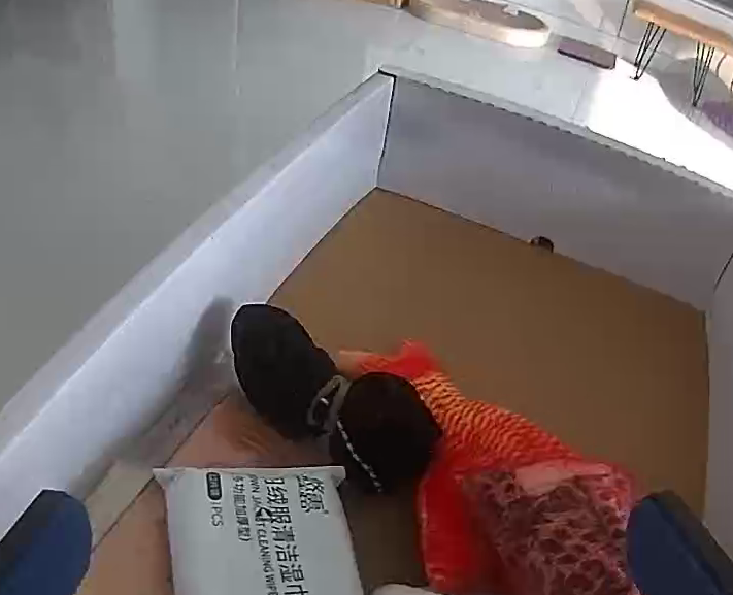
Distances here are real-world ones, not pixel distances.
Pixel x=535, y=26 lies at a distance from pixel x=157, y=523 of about 2733 mm.
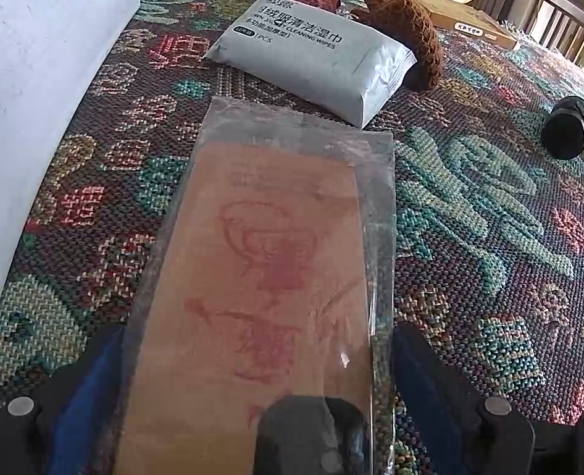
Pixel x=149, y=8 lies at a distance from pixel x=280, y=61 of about 188 mm.
